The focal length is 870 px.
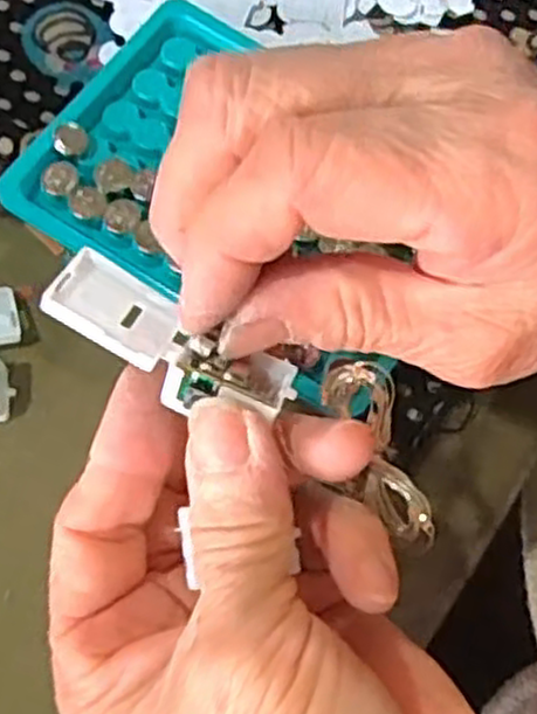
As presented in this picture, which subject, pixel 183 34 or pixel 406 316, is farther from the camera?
pixel 183 34

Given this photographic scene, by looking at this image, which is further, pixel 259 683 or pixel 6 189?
pixel 6 189

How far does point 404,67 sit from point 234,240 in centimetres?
4.4

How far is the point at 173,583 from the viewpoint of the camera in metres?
0.204

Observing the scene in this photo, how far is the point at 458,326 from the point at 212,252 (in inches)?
2.13

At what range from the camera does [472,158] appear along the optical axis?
15.5cm

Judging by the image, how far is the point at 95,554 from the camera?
19.1 cm

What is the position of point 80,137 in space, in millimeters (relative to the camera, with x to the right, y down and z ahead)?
(-58, -67, 277)

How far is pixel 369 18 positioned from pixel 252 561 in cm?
22.3

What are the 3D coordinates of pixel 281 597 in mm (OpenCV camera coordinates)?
(3, 48, 169)

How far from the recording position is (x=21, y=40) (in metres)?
0.310

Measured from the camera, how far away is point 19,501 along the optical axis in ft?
0.831

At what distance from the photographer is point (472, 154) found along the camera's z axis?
0.508 feet

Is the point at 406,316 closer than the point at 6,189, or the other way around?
the point at 406,316

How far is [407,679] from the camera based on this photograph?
18.3 cm

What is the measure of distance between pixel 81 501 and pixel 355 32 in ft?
0.681

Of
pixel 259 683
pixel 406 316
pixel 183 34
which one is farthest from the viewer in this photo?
pixel 183 34

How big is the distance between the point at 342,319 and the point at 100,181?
0.121 metres

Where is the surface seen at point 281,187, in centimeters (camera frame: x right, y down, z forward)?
(0.2, -2.9, 15.7)

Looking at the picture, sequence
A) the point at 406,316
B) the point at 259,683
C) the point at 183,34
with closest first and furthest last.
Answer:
the point at 259,683 → the point at 406,316 → the point at 183,34

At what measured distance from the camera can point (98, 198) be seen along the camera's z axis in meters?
0.271

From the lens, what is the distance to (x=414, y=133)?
157mm

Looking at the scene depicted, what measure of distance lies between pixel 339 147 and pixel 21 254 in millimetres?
157
